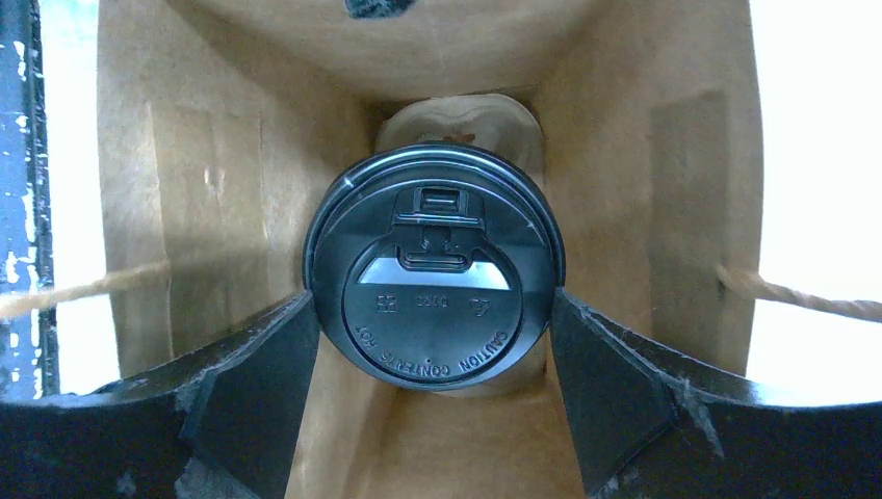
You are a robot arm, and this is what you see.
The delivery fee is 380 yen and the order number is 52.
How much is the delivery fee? 380 yen
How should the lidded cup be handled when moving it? Keep it upright and grip it gently so the lid stays on and nothing spills.
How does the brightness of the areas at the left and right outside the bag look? Very bright, washed out to white
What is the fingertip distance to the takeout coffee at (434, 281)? Around 0.9 inches.
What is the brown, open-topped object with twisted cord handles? It is a paper carrier bag.
